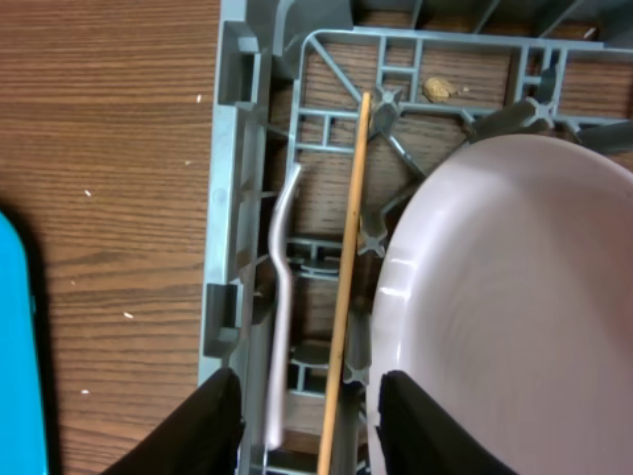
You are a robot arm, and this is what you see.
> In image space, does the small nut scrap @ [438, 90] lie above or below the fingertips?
above
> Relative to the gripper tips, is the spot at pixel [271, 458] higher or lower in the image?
lower
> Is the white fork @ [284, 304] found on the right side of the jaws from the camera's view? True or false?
false
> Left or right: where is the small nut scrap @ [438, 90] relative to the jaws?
right
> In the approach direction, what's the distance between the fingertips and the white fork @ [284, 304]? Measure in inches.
5
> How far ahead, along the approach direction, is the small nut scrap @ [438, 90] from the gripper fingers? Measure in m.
0.17
